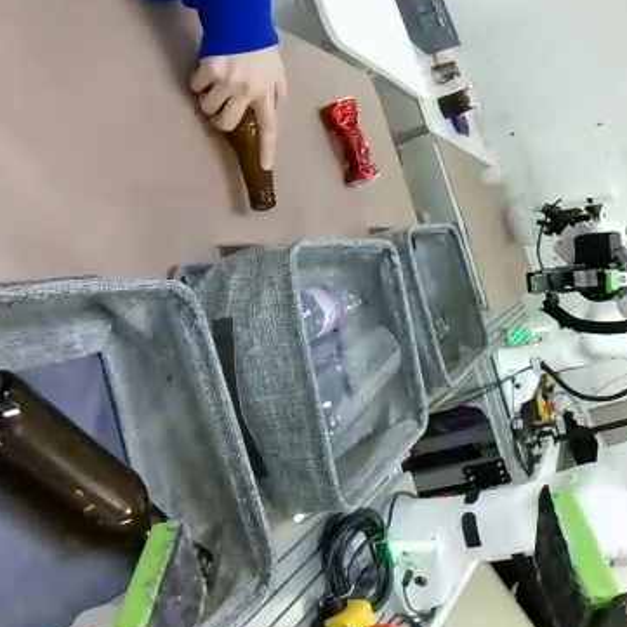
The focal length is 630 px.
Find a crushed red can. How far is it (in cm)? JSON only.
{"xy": [337, 115], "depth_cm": 85.6}
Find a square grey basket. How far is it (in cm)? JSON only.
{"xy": [249, 294], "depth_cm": 46.8}
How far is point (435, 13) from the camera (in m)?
1.874
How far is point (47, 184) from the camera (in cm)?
40.3
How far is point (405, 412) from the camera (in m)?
0.734
